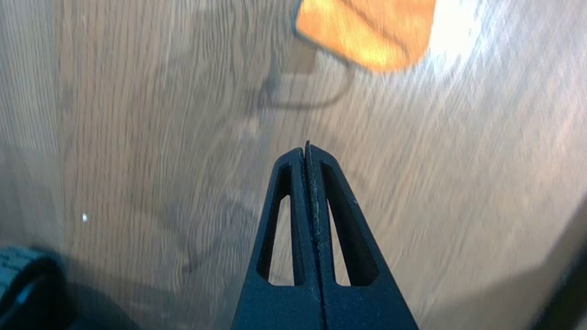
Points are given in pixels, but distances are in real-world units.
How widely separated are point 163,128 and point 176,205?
0.330 feet

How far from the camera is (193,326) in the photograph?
563mm

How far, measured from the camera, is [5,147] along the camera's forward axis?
1.555ft

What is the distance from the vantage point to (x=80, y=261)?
0.534 meters

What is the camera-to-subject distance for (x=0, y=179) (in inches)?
19.36

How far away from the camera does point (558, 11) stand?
0.389 m

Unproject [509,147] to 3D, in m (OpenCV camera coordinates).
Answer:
(0.233, -0.019, 0.440)

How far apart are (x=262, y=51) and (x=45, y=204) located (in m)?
0.355

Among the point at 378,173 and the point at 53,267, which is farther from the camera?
the point at 53,267

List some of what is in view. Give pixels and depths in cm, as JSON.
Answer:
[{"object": "cloth", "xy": [370, 10], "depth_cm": 36.9}]

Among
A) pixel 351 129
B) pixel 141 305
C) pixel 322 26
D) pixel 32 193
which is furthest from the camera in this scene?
pixel 141 305

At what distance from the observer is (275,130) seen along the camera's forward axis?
445 mm

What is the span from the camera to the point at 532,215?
1.538 ft

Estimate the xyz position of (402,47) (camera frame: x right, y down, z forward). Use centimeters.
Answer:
(10.3, -11.3, 38.6)

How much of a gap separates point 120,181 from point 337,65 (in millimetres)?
298

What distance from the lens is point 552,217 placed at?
468 mm

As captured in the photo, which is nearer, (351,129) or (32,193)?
(351,129)

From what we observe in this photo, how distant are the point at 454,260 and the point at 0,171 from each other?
59.3cm
